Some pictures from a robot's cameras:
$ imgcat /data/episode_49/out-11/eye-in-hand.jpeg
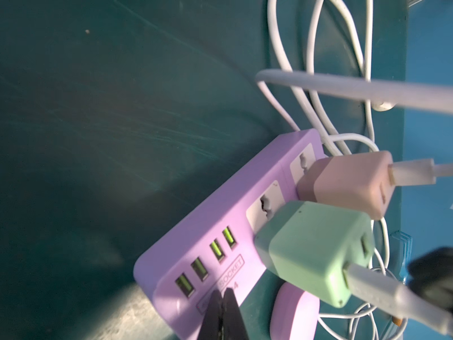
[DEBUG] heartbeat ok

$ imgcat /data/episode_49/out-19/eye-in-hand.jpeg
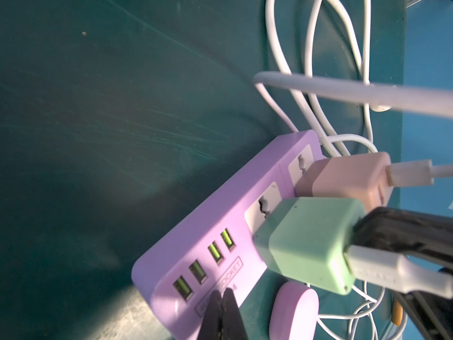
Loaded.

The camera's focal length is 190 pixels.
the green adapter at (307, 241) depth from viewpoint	9.3 cm
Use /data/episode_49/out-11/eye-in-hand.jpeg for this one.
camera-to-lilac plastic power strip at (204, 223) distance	10.0 cm
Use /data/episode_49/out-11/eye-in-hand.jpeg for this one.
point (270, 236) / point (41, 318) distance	11.1 cm
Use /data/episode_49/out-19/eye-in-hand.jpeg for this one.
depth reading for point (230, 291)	8.5 cm
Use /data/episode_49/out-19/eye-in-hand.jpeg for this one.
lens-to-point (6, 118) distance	7.2 cm
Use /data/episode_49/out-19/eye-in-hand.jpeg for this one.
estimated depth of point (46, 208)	7.7 cm
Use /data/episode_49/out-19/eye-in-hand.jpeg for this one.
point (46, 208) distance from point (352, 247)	13.6 cm
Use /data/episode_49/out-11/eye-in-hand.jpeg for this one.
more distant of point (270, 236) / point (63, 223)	point (270, 236)
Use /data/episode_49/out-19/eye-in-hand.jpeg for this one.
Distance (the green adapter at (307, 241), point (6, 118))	13.6 cm
